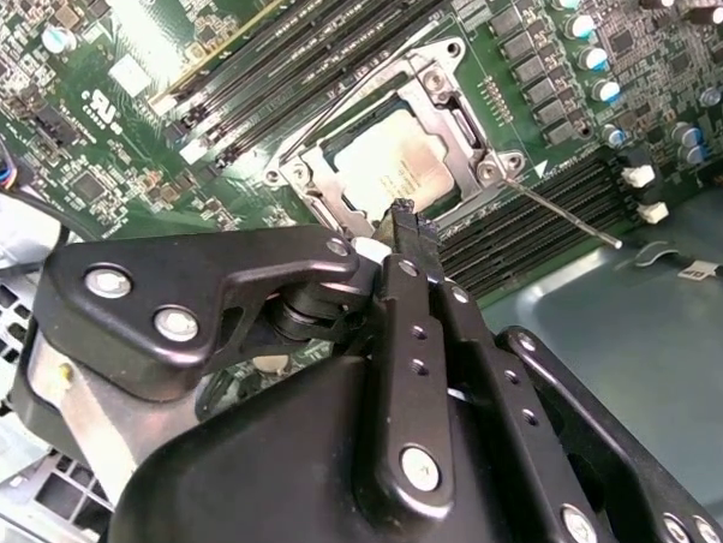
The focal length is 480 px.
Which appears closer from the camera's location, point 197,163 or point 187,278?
point 187,278

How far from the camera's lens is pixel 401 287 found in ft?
0.353

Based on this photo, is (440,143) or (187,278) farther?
(440,143)

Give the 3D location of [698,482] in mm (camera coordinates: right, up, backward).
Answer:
(99, -62, -138)

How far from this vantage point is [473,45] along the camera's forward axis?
0.189 m

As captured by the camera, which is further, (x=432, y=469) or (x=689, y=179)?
(x=689, y=179)

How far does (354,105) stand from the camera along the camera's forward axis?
0.198 meters

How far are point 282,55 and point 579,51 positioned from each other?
0.119 metres

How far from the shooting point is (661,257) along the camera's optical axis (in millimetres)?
211

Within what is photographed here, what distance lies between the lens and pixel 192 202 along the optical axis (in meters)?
0.224

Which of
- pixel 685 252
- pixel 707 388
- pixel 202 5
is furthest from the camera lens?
pixel 685 252

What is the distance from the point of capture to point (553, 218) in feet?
0.734

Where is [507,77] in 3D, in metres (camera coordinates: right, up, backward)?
(0.060, 0.080, -0.194)

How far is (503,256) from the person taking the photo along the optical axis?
23.2 cm

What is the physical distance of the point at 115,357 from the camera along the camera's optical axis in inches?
2.63

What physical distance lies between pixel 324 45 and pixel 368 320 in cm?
12.9

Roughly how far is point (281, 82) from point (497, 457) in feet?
0.549

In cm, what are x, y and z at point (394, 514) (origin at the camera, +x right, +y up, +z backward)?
(0.4, -3.0, -5.8)

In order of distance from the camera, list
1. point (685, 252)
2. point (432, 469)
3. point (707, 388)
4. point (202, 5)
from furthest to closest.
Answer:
point (685, 252) > point (202, 5) > point (707, 388) > point (432, 469)

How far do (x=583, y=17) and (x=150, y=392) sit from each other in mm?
193

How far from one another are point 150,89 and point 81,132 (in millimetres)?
39

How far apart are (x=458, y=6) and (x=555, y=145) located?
0.238 feet

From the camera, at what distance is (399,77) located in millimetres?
193
